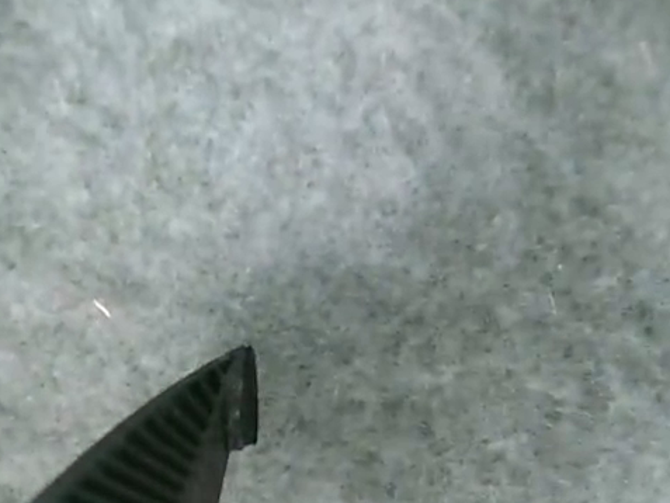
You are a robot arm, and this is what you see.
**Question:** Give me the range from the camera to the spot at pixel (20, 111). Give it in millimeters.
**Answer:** 115 mm

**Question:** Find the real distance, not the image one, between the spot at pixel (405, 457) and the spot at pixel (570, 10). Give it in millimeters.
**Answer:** 100 mm

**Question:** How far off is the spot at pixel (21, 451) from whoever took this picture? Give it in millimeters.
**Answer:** 121 mm

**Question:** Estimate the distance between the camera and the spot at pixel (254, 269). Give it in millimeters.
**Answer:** 127 mm

